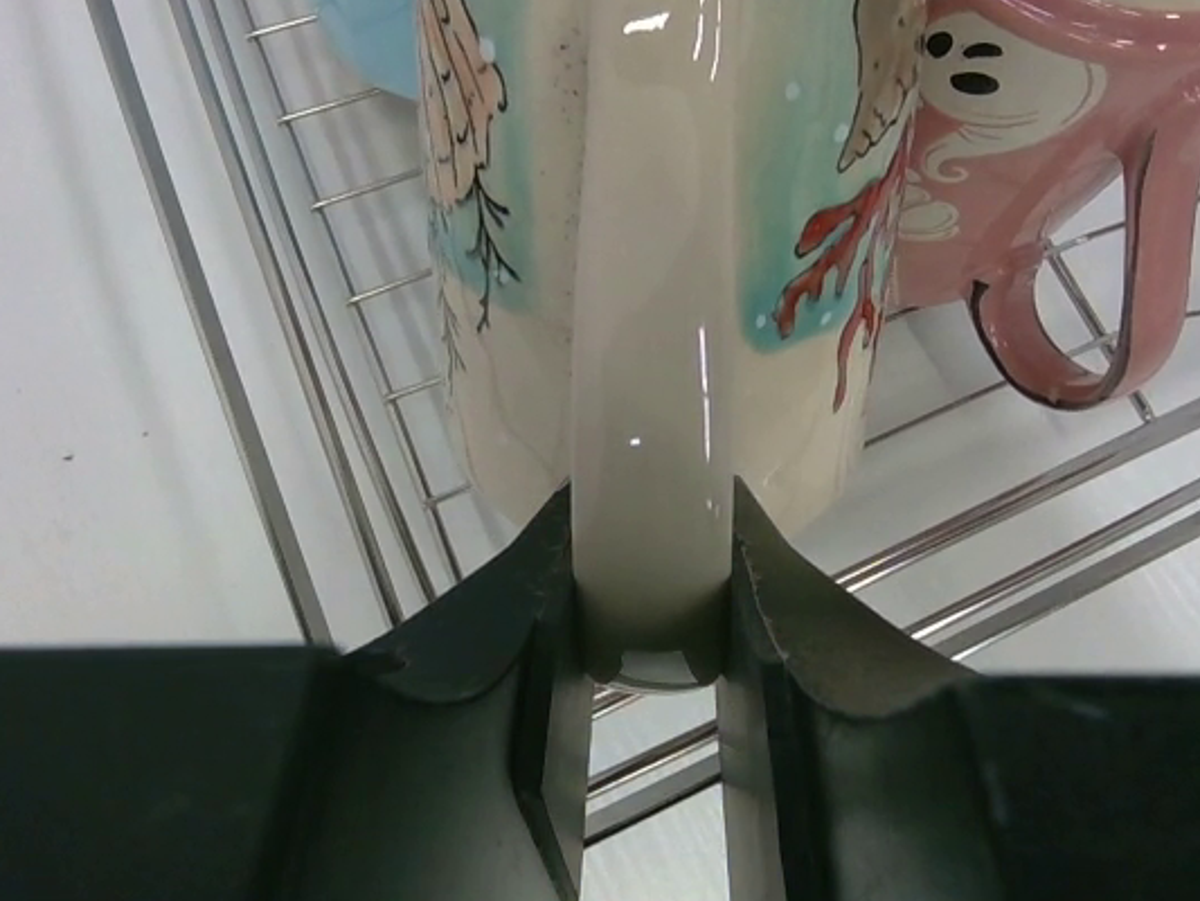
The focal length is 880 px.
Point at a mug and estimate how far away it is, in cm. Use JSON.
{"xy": [669, 30], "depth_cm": 9.8}
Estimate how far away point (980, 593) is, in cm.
25.1
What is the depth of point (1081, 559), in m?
0.26
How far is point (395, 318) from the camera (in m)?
0.26
